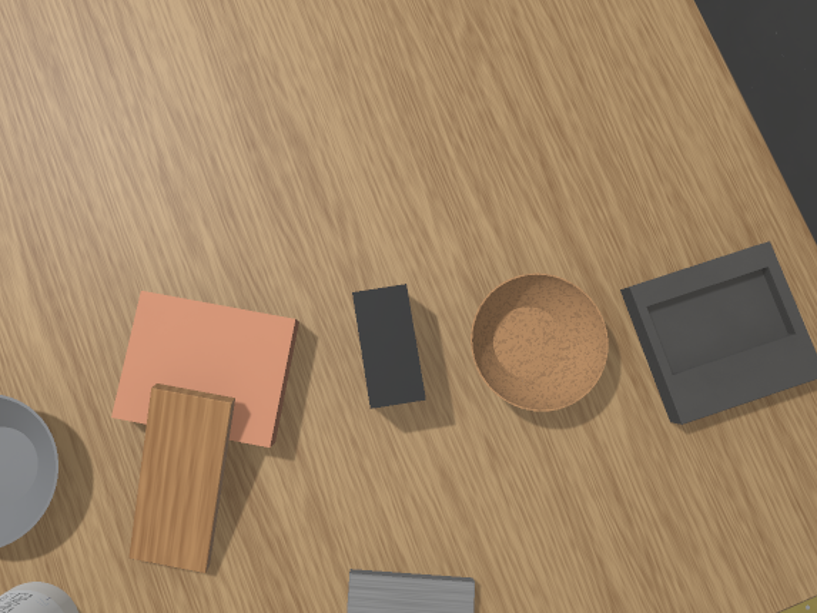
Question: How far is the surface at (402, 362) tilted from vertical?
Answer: Around 90°

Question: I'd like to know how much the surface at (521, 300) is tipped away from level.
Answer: Around 48°

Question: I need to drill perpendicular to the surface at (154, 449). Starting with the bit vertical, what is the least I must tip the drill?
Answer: Around 16°

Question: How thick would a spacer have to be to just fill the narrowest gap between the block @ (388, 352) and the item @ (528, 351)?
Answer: Around 34 mm

